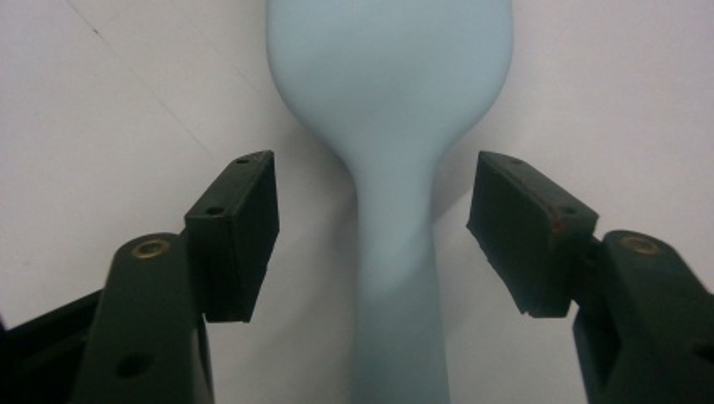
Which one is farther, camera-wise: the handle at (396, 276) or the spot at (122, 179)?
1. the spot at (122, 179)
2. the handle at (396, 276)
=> 1
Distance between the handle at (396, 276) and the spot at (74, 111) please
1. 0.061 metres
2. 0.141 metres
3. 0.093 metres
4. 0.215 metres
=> 2
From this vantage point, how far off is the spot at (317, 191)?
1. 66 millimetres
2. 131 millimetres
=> 2
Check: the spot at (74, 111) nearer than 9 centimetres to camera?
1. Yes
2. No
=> 2
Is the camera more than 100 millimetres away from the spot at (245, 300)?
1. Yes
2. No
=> 2
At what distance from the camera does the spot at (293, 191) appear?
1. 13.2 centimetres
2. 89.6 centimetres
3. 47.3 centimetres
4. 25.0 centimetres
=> 1
